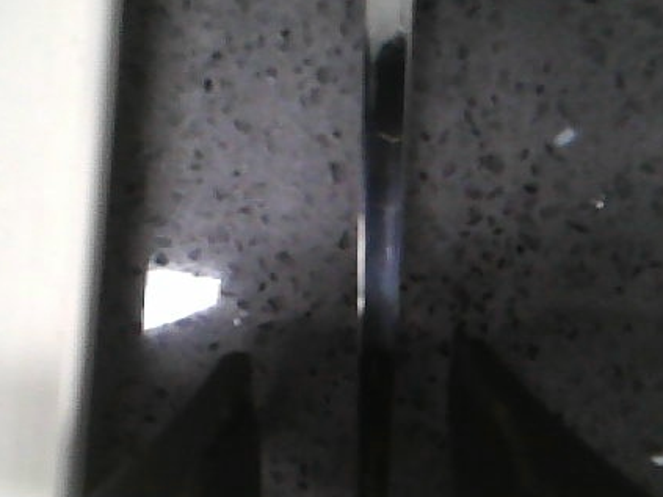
**Camera distance of pixel (422, 134), in centimeters? Round it. Spell it out.**
Twelve centimetres

**Need depth of pixel (99, 151) from the camera. Report lengths in centimeters. Round it. Spell it out.**
Twelve centimetres

**For the log: distance between pixel (99, 151) and pixel (417, 309), in centimeters? Round it. Spell it out.**
Six centimetres

**Tell me the distance between pixel (159, 281) and pixel (569, 355). Report lengths in centimeters. Round it. Spell it out.**
Seven centimetres

**How far from pixel (422, 134) is pixel (159, 176), in centimeters? Round it. Spell it out.**
Four centimetres

**How far is pixel (159, 176) from where the picture was taken, in centimeters? Round it. Spell it out.**
Twelve centimetres

**Tell me how far into the scene pixel (417, 309) sits, measured from the camera. Report lengths in centimeters. Round it. Spell it out.**
Thirteen centimetres

**I'm checking: pixel (159, 281) further than 5 centimetres from the camera? Return a boolean.**
True

